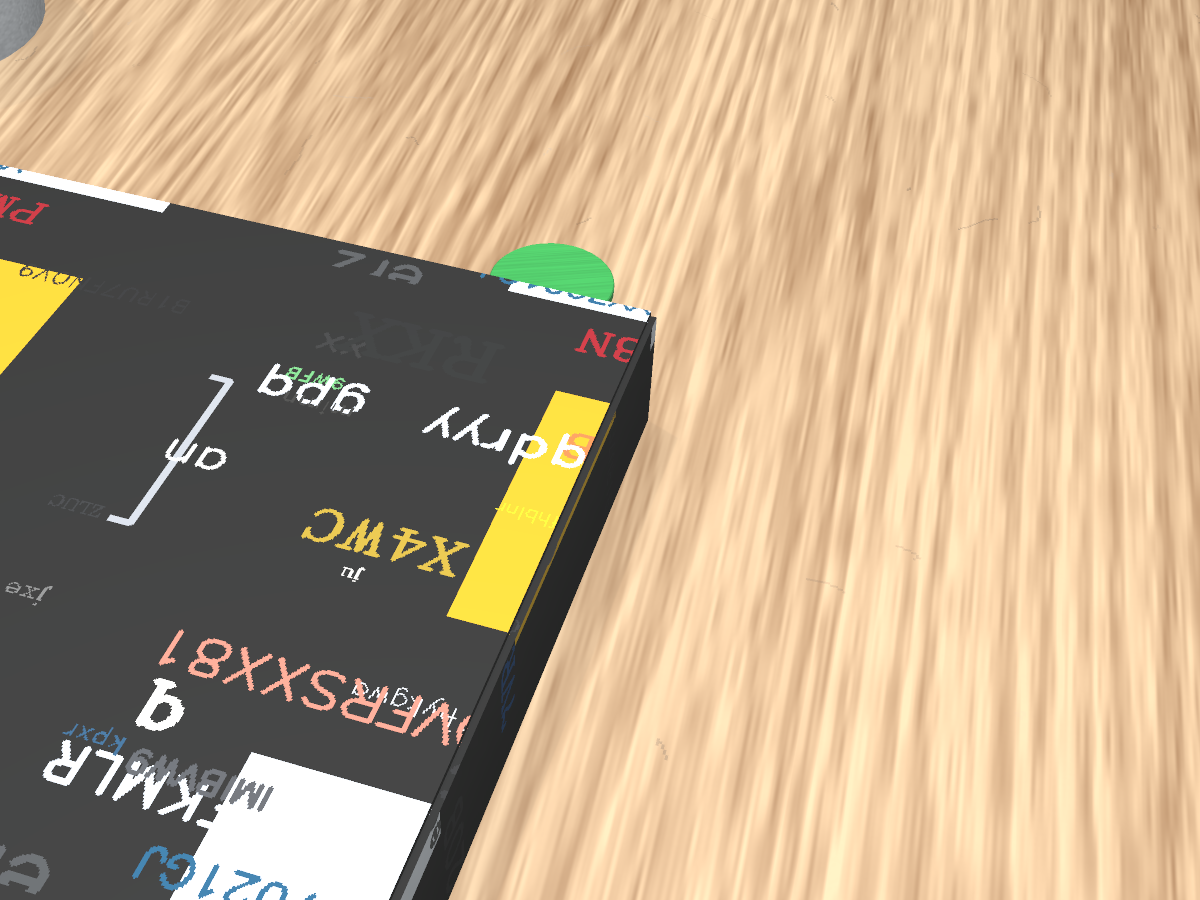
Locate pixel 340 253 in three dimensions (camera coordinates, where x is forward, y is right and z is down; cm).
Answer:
(26.3, -4.2, -3.2)

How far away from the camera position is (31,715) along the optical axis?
19.7 centimetres

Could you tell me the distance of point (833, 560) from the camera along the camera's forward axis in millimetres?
252

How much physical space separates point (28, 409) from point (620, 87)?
0.157 m

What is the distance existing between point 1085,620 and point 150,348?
0.146 metres

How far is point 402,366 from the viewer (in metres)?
0.244

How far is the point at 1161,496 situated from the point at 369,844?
0.146 metres

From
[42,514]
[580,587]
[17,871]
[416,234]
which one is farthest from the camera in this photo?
[416,234]

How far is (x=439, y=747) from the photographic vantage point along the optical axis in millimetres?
196

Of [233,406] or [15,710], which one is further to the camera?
[233,406]

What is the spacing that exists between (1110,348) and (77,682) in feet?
0.607

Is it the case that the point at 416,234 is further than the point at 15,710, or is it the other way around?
the point at 416,234

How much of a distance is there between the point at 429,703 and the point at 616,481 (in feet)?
0.216

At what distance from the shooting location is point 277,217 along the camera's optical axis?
1.010 feet

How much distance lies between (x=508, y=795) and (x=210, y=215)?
0.366 feet

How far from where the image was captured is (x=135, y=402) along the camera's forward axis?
0.237 m

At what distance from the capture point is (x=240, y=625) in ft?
0.682

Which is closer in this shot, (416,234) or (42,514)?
(42,514)

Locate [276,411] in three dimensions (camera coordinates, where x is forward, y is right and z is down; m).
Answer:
(0.236, -0.047, -0.006)

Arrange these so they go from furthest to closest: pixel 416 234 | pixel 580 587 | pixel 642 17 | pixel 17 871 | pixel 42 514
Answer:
pixel 642 17 > pixel 416 234 > pixel 580 587 > pixel 42 514 > pixel 17 871

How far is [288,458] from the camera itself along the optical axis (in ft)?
0.754

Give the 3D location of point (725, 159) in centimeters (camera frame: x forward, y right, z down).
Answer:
(32.8, 2.5, -5.8)

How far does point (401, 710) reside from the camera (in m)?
0.200
